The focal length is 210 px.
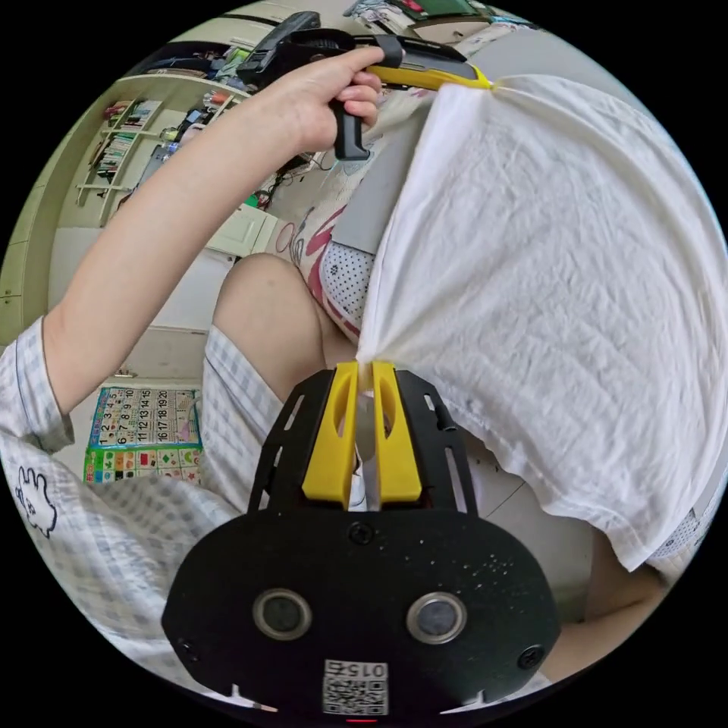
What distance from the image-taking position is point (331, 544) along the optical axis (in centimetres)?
4.2

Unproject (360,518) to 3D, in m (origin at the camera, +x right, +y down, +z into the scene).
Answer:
(-0.002, 0.038, 0.048)

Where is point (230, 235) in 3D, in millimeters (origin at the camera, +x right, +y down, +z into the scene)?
(-1308, -1307, 1580)

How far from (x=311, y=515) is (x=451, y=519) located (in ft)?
0.123

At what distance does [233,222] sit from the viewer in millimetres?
1518

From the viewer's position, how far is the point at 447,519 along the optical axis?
4.7 cm

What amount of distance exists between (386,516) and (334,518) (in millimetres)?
14

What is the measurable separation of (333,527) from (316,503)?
1.5cm

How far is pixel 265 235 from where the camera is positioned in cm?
180.7

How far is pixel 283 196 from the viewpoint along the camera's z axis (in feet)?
5.766

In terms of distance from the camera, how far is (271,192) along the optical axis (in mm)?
1913

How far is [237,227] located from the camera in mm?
1568

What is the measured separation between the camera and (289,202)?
166.1 centimetres

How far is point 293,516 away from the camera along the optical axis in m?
0.047

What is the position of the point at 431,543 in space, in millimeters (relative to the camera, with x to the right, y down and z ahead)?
(16, 43, 42)
